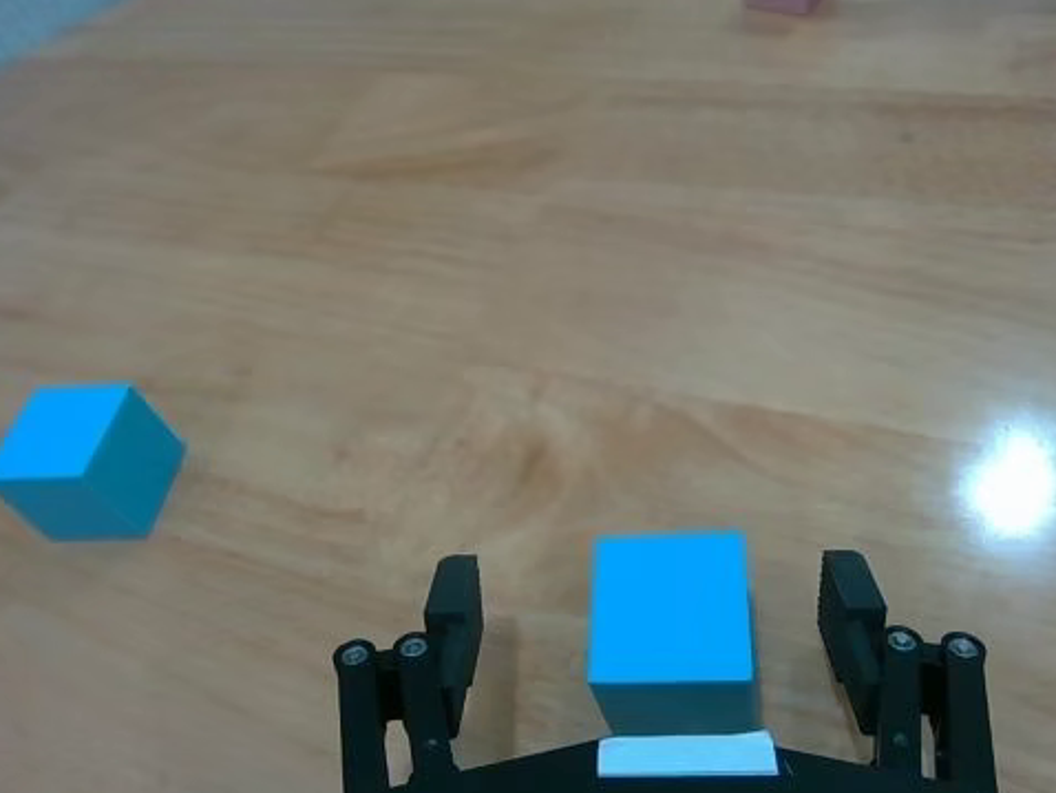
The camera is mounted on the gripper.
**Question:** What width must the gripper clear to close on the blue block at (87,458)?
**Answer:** 0.043 meters.

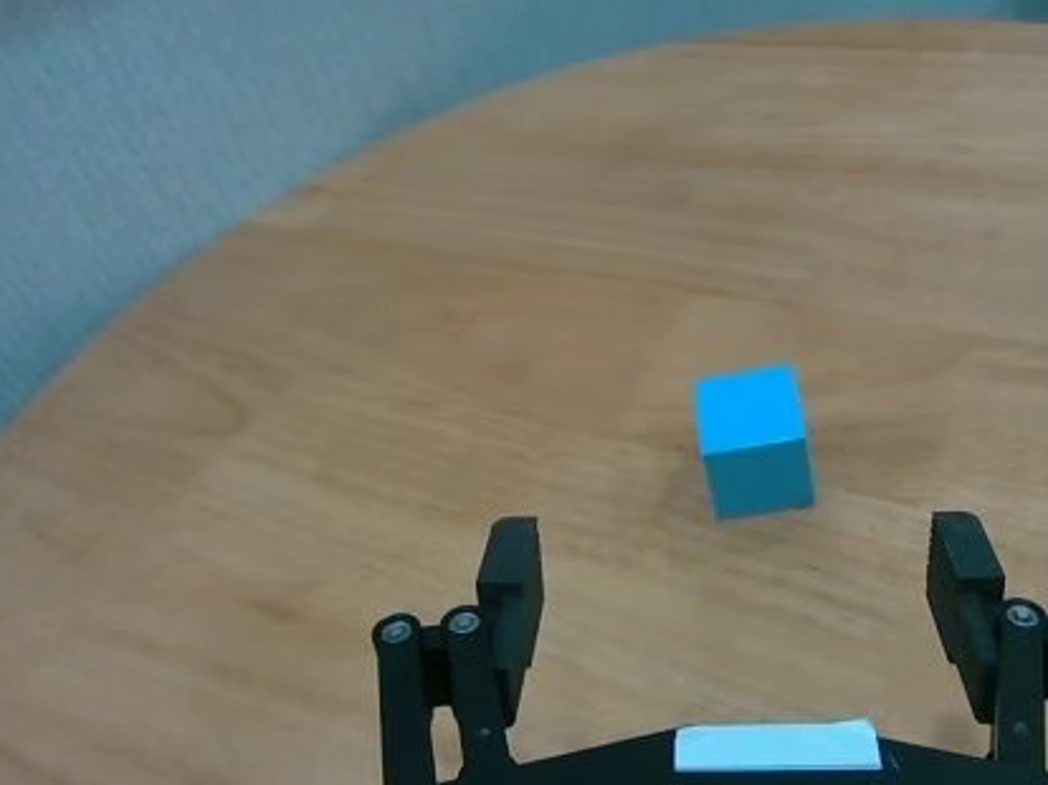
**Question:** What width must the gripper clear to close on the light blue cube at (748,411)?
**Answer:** 0.029 meters.

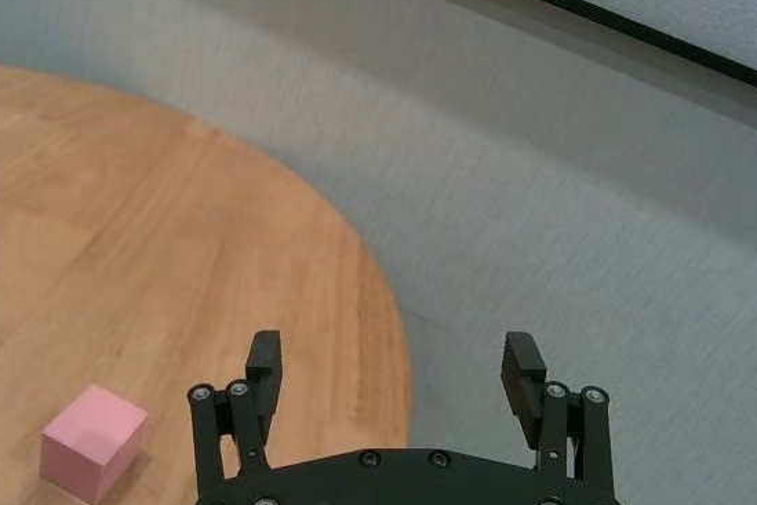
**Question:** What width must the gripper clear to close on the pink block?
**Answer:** 0.039 meters.

